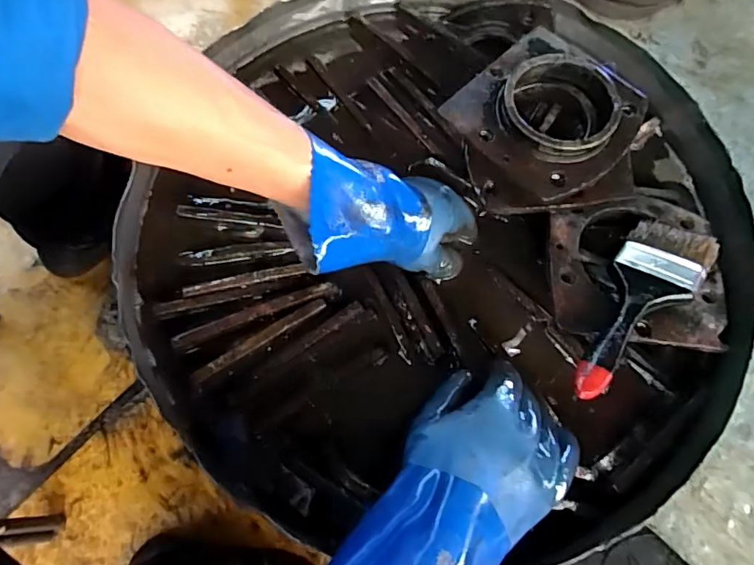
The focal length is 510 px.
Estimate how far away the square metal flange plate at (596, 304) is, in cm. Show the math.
Opposite edges: (548, 276), (722, 276)
Physical size ≈ 15.9 cm
Size in the image = 722 − 548 = 174 px
Distance = focal length × physical size / size in the image = 510 × 15.9 / 174 = 46.6 cm
